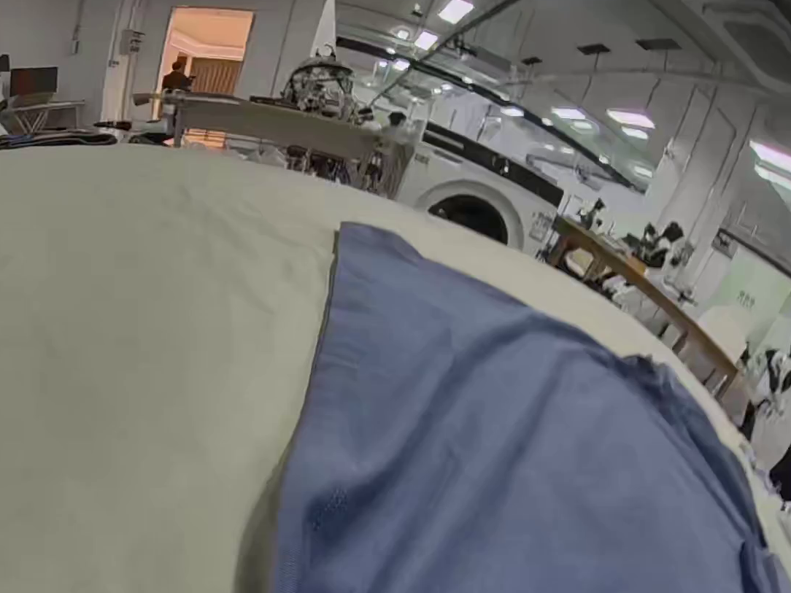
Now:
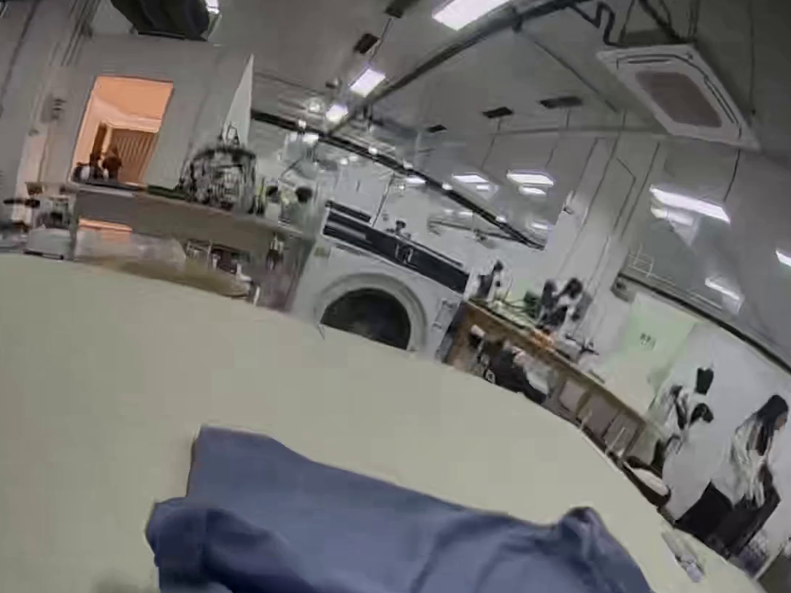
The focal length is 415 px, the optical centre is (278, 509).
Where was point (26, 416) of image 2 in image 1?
[197, 204]
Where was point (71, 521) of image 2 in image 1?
[247, 243]
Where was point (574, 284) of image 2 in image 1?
[675, 228]
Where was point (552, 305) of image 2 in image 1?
[652, 247]
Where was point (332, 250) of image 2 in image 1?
[431, 157]
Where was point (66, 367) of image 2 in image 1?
[218, 190]
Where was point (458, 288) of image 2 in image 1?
[554, 201]
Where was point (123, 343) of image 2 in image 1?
[259, 187]
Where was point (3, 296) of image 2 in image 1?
[144, 160]
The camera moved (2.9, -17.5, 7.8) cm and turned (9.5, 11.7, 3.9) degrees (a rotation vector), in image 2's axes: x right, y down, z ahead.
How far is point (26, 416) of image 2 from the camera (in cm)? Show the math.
Same point in image 1: (197, 204)
Lens distortion: too large to triangulate
Depth by eye ≈ 30.1 cm
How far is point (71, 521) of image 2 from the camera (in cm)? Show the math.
Same point in image 1: (247, 243)
Lens distortion: too large to triangulate
Depth by eye ≈ 24.5 cm
